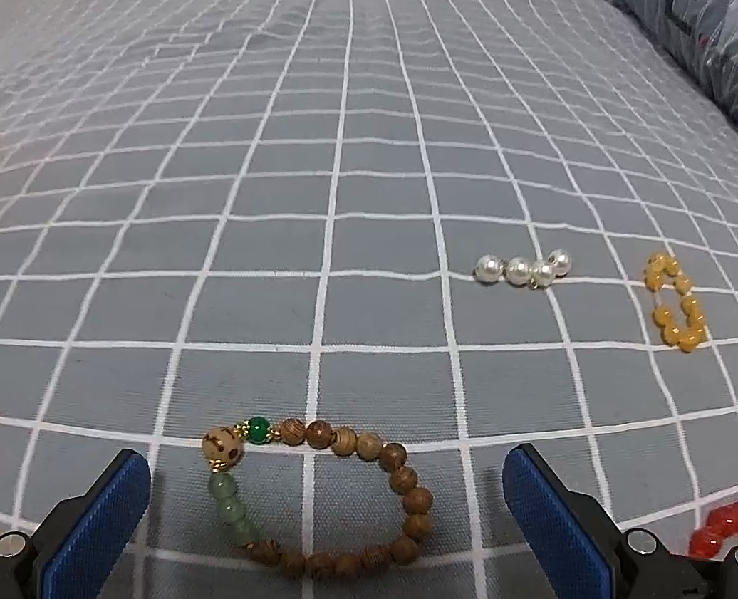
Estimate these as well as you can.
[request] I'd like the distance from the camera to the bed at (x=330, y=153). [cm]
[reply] approximately 24.0cm
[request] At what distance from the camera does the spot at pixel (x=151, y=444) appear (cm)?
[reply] approximately 12.3cm
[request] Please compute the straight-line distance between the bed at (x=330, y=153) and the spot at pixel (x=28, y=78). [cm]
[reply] approximately 43.4cm
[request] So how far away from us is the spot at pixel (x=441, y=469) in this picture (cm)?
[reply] approximately 12.9cm
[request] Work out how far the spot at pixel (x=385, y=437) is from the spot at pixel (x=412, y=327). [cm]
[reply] approximately 4.5cm
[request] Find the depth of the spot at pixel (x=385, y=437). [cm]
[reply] approximately 13.4cm
